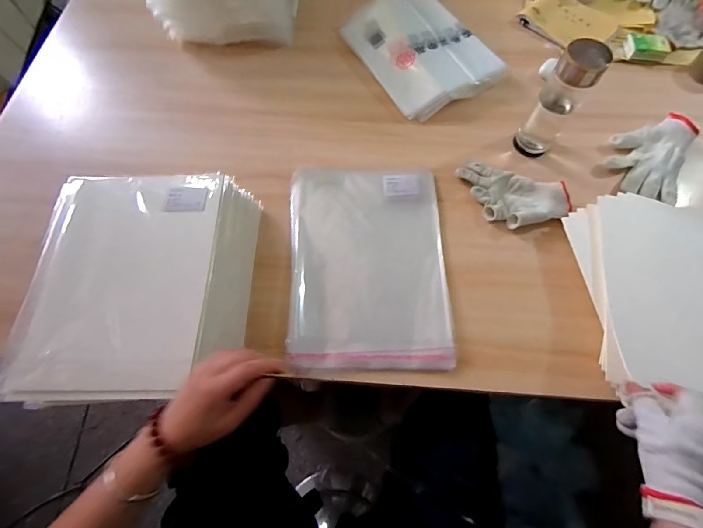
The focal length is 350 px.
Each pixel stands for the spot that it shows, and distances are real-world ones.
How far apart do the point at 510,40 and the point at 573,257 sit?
20.81 inches

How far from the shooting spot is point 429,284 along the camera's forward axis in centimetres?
54.2

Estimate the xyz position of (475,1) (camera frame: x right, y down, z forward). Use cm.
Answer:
(29.6, -62.7, 81.6)

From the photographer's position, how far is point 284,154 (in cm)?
68.6

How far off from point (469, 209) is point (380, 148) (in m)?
0.207

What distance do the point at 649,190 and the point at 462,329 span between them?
0.429 m

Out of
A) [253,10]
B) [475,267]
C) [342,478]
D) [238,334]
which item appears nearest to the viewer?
[238,334]

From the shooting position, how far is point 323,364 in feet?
1.693

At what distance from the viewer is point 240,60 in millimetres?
750

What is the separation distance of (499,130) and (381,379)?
1.698 ft

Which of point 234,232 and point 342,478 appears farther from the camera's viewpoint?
point 342,478

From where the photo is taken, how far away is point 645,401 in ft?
1.381

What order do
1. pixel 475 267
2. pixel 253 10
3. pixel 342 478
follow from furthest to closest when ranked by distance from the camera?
pixel 342 478 → pixel 253 10 → pixel 475 267

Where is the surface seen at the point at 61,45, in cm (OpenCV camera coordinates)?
(-66.3, -50.1, 78.3)

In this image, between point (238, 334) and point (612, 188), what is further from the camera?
point (612, 188)

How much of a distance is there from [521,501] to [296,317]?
0.792m

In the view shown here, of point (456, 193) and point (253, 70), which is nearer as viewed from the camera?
point (456, 193)

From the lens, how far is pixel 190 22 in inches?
27.69

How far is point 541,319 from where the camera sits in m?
0.536

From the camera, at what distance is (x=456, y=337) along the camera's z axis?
1.748ft

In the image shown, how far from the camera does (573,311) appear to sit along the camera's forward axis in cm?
52.8

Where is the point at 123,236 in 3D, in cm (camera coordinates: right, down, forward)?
(-31.7, -3.9, 48.3)

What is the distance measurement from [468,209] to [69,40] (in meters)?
0.979
